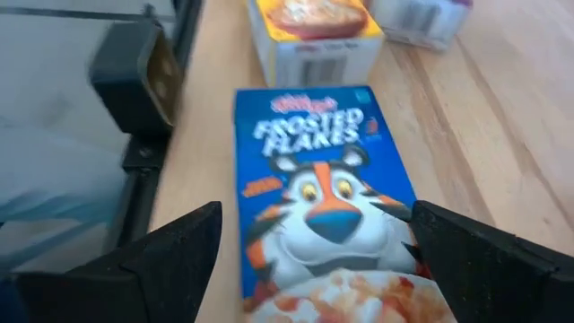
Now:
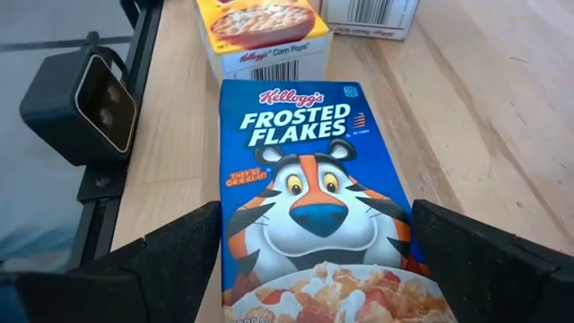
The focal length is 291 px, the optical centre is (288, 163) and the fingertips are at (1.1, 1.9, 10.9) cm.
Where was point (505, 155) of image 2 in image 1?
[535, 172]
